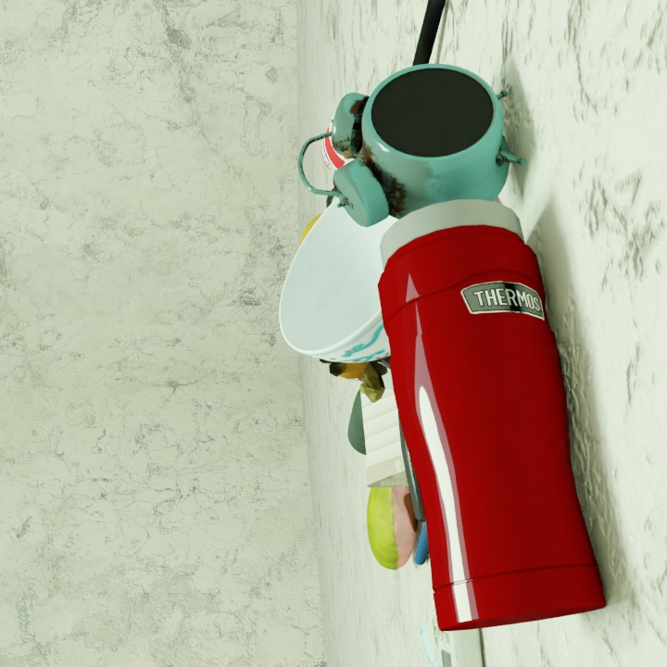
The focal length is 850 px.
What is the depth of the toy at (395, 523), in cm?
87.5
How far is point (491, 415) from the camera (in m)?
0.388
